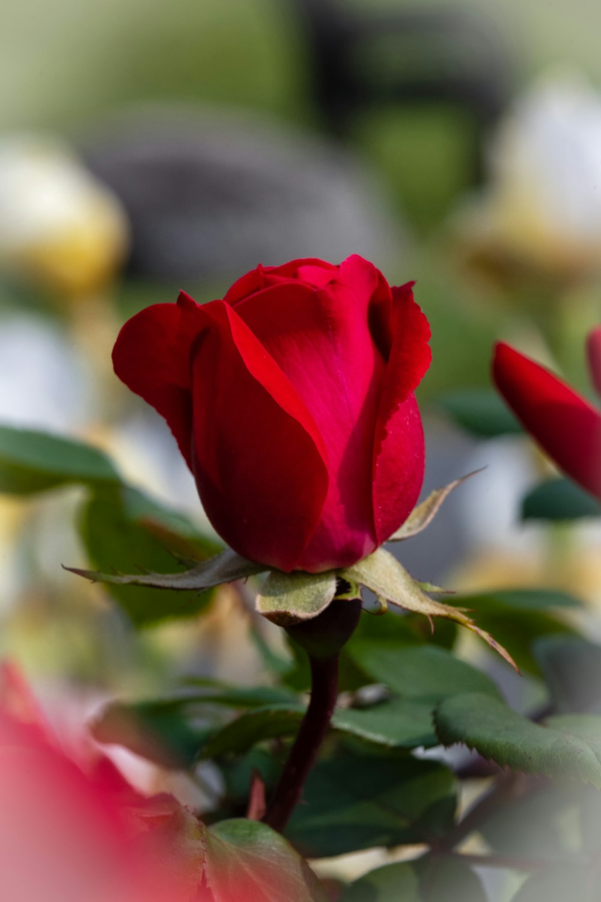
the depth at the green sepal at (410, 593)? Tell me briefly. Answer: I'd say 284 mm.
Measure the width of the red rose at (291, 405) from the image. Tell me briefly. Answer: Close to 49 mm.
Of the red rose at (291, 405) and the green leaf at (344, 721), which sits deeper in the scene? Tell me briefly. Answer: The green leaf, I'd say.
Can I get the width of the flower stem at (305, 741)? Tell me briefly. Answer: Around 4 mm across.
